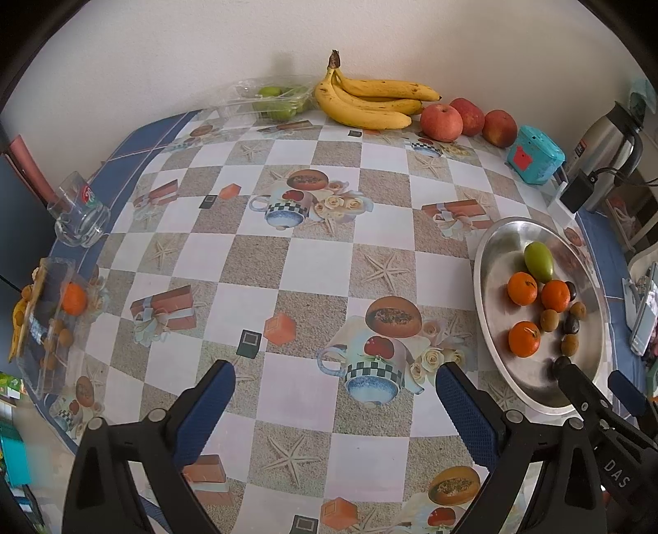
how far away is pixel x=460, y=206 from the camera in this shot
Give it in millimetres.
286 millimetres
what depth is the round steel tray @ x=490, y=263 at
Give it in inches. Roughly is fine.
10 inches
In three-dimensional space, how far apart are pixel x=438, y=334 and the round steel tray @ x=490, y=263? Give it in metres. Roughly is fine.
0.11 metres
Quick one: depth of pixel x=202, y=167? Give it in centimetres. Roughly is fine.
32 centimetres
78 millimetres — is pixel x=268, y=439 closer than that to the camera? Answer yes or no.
No
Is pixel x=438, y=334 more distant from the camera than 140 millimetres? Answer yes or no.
Yes
